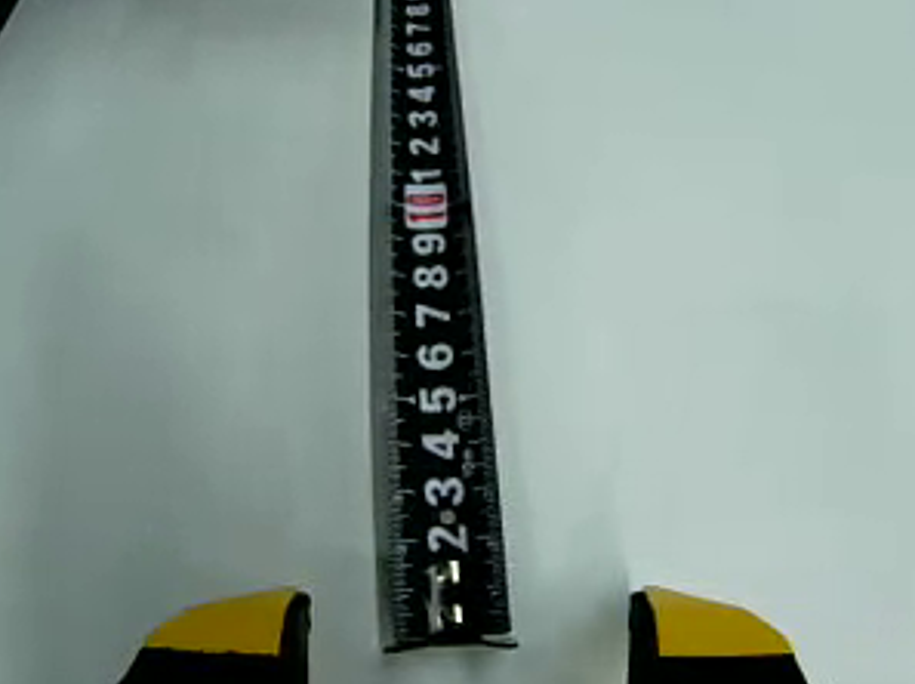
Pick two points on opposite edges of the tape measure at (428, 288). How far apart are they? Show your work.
True span: about 2.4 cm
Opposite edges: (375, 293), (479, 284)
Span in pixels = sqrt((479 - 375)^2 + (293 - 284)^2) = 104 px
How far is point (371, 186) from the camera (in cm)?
17.6
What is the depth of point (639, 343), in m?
0.154
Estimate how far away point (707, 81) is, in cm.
19.3
